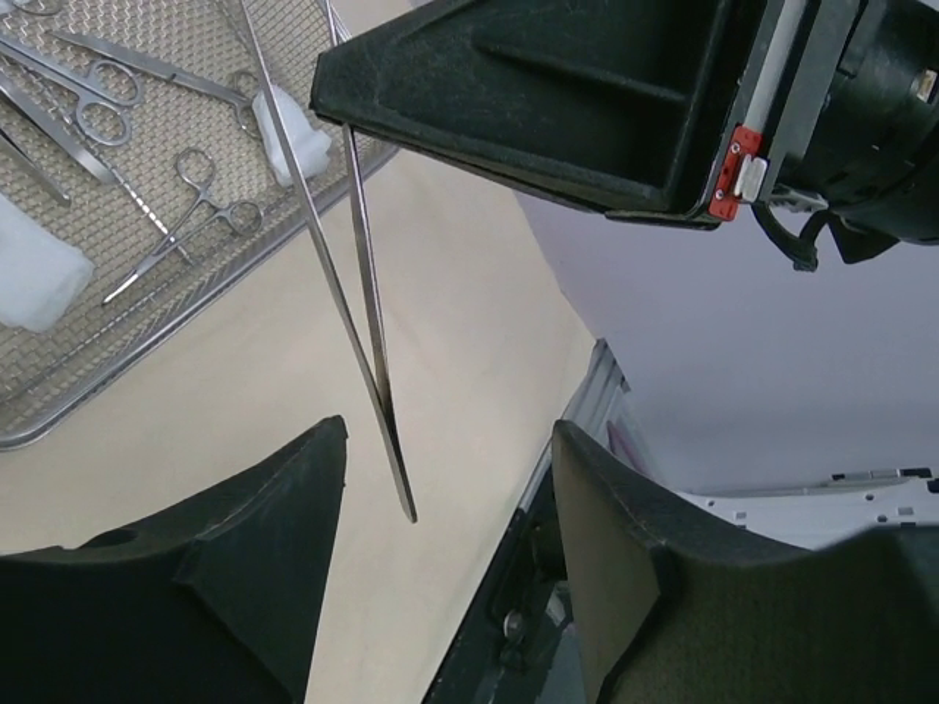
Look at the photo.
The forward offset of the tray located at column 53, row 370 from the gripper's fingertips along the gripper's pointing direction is ten centimetres.
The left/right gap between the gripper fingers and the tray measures twenty-one centimetres left.
